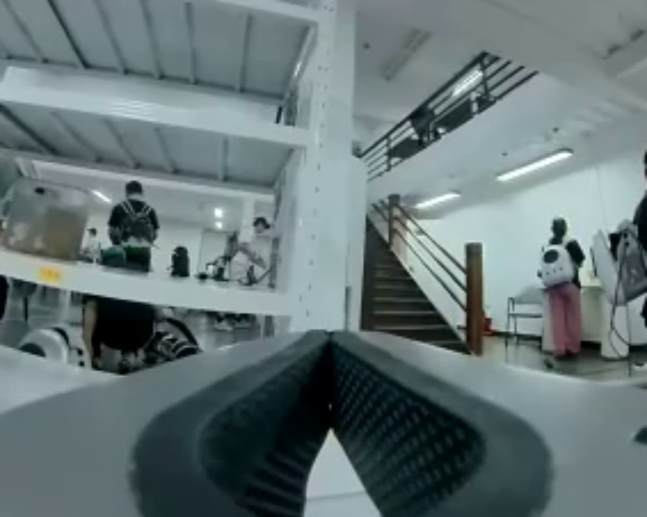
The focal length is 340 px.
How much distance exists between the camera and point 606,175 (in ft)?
10.23

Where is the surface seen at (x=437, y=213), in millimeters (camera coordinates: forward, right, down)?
(5551, 1897, -692)

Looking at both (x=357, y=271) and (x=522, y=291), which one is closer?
(x=357, y=271)

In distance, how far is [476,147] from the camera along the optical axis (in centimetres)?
384.4

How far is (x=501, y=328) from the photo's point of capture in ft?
14.71

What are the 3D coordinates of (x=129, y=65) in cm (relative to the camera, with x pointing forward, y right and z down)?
(115.6, -81.9, -75.8)

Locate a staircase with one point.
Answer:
[417,271]

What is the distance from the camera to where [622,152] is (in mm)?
2900

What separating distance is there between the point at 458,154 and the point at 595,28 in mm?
2393

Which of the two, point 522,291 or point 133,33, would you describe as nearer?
point 133,33

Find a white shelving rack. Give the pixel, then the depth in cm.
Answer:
(85,133), 91.5 cm

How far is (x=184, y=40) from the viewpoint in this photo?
39.13 inches

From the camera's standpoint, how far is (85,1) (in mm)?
766

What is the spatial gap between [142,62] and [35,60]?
1.829 feet

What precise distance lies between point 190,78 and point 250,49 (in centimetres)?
35.2

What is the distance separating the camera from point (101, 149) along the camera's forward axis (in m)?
1.06

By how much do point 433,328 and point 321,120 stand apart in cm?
352.6

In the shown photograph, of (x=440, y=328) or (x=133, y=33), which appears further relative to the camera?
(x=440, y=328)

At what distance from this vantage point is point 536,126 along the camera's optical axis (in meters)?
3.26
